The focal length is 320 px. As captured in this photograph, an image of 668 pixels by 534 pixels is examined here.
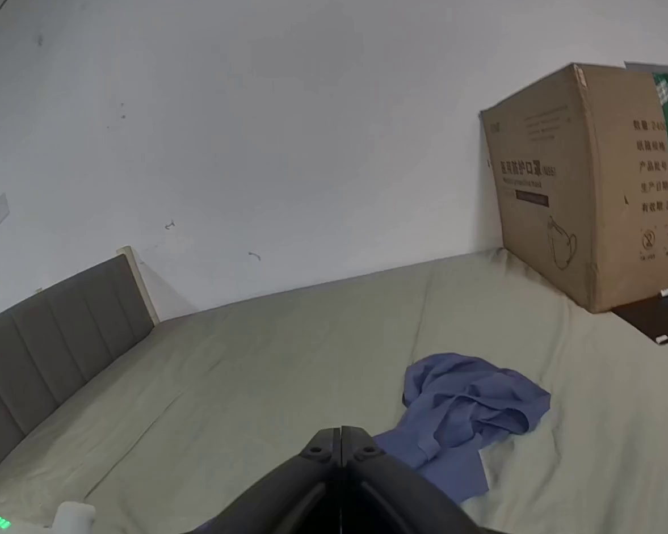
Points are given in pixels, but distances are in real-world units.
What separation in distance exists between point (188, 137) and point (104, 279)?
650 millimetres

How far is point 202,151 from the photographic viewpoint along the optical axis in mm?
1128

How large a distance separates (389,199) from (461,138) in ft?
1.11

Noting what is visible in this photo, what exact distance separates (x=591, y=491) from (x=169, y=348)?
1107mm

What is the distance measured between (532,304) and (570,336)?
6.32 inches

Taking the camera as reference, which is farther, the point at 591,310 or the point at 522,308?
the point at 522,308

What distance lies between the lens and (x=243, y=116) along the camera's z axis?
1077 mm

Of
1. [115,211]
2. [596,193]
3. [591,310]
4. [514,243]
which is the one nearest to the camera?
[596,193]

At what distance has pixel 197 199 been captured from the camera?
1.18 m

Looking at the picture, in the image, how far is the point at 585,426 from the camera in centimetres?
28.9

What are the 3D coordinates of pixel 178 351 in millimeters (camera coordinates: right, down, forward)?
(-486, 254, 905)

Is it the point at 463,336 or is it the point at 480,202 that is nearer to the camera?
the point at 463,336

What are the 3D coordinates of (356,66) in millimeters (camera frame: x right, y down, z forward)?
(74, -700, 987)

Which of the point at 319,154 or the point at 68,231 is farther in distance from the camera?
the point at 68,231

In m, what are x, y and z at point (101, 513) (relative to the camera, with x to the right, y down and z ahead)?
(-0.369, 0.371, 0.312)

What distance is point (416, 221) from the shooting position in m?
1.11

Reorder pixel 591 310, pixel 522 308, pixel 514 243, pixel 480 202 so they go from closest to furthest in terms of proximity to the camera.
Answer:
pixel 591 310 → pixel 522 308 → pixel 514 243 → pixel 480 202

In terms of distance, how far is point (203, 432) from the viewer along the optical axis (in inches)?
19.38

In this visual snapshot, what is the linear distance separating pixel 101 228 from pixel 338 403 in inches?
55.83

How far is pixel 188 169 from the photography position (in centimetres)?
115.4

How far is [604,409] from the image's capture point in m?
0.30

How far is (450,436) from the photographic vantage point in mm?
337

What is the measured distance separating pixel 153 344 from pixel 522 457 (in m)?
1.17
